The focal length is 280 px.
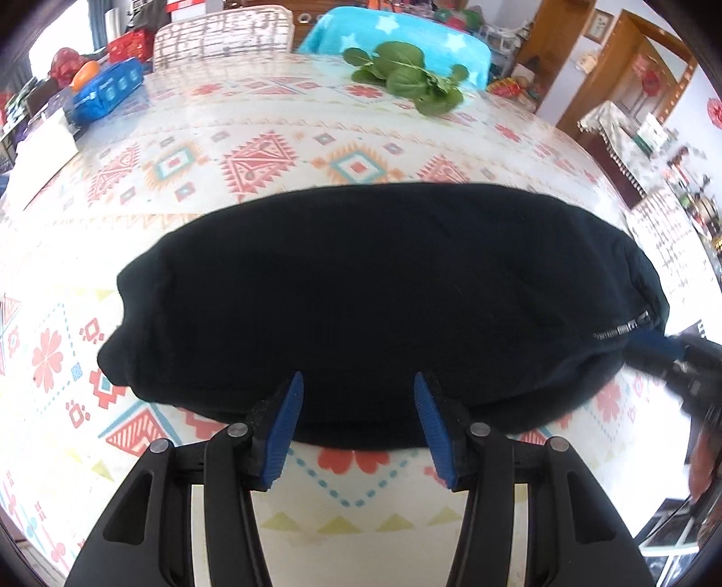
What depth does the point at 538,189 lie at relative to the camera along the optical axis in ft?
0.954

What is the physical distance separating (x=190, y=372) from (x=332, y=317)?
8.4 cm

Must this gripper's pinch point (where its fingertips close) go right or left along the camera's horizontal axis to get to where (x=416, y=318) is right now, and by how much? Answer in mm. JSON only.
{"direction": "right", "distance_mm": 32}

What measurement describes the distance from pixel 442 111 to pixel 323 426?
40.9 cm

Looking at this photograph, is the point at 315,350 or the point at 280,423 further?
the point at 315,350

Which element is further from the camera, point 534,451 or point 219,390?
point 219,390

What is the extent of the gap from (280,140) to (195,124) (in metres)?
0.130

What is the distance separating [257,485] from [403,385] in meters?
0.099

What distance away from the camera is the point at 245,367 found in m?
0.132

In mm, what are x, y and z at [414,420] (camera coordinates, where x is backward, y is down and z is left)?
(-143, 65, -30)

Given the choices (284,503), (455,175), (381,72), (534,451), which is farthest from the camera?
(381,72)

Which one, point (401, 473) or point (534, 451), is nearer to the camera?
point (534, 451)

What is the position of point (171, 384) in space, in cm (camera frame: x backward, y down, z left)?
(-12.0, 4.4, 10.1)

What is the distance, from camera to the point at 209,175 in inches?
8.06

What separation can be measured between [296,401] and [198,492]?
0.306 feet

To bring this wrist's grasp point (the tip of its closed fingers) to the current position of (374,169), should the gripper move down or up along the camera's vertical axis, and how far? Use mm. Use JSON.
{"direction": "up", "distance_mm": 159}

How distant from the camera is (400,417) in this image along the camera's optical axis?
14.2 centimetres

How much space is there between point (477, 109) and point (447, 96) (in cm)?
9.4

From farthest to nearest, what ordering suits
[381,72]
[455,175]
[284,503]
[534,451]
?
1. [381,72]
2. [455,175]
3. [284,503]
4. [534,451]

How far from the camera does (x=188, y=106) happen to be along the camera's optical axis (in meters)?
0.262

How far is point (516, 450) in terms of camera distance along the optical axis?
6.7cm

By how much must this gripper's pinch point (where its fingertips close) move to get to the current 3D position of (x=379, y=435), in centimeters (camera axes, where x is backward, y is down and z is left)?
(-0.9, 3.8, -1.1)

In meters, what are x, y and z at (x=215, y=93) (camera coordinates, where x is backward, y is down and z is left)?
(-0.284, -0.314, 0.216)

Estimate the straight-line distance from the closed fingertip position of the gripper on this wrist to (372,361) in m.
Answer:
0.017

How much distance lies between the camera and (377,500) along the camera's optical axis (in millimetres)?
125

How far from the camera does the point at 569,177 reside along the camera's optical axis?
35.1cm

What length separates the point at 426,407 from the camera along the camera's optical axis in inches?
3.73
